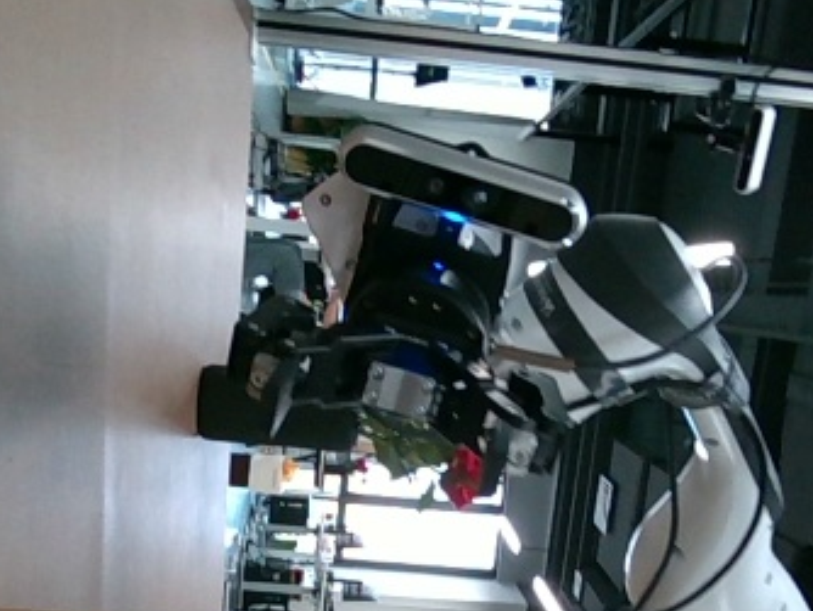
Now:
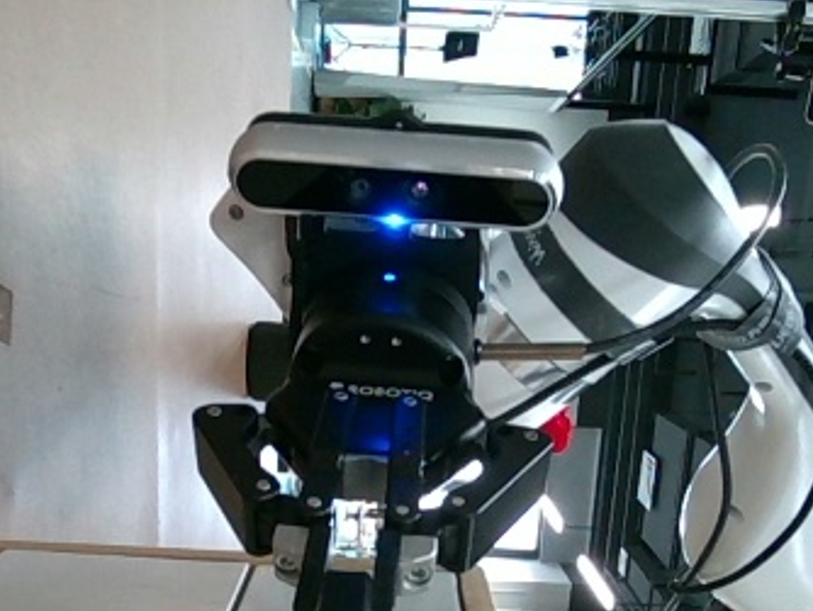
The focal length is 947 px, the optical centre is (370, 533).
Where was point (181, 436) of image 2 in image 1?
[128, 486]
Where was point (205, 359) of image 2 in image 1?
[155, 406]
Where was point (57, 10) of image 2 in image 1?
[18, 124]
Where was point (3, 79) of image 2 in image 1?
out of view
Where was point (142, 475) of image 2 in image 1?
[88, 524]
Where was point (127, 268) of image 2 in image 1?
[79, 337]
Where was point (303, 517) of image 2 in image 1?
moved
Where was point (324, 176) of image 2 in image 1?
moved
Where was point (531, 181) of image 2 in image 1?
moved
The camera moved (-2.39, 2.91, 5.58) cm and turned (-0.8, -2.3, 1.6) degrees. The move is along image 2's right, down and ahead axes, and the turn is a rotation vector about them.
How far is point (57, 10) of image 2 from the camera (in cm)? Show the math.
Same point in image 1: (18, 124)
Lens distortion: small
Without the rotation = (18, 124) rotated by (0.8, 2.3, -1.6) degrees = (47, 124)
Disparity in y = 124 - 10 = 114 px
Pixels from centre = 124 - 533 = -409 px
Depth = (focal length × move down - pixels from centre × move ahead) / disparity = (947 × 2.91 - (-409) × 5.58) / 114 = (2755.77 - (-2282.22)) / 114 = 5037.99 / 114 = 44.2 cm
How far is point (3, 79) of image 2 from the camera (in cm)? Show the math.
Same point in image 1: out of view, so can't triangulate
Depth by eye ≈ 38.1 cm
